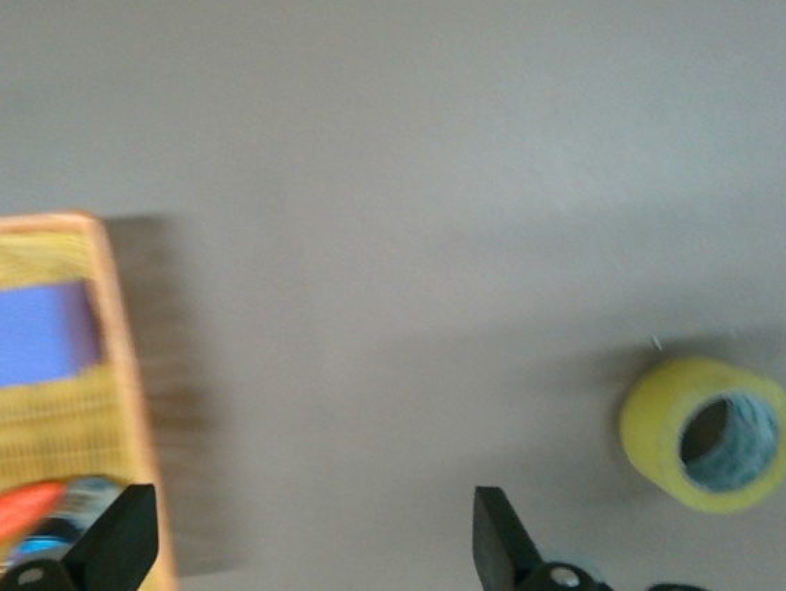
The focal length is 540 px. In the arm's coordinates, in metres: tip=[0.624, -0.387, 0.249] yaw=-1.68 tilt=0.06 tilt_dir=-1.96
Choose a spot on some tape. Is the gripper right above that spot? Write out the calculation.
Tape: at (710, 441)
Going straight down, the gripper lands at: (315, 361)
Gap right in the image ≈ 0.310 m
Gap up in the image ≈ -0.072 m
Image right, in the arm's axes = (cos(yaw), sin(yaw)) = (cos(-1.68), sin(-1.68)) = (-0.109, -0.994)
Image up, in the arm's axes = (-sin(yaw), cos(yaw)) = (0.994, -0.109)
Move = gap right × image right + gap up × image up = 0.310 × (-0.109, -0.994) + (-0.072) × (0.994, -0.109) = (-0.105, -0.300) m
Target = tip + move = (0.624, -0.387) + (-0.105, -0.300) = (0.519, -0.687) m
Distance to move = √((-0.105)² + (-0.300)²) = 0.318 m
Lined up (within 0.02 m)? 0.318 ≥ 0.02, so no
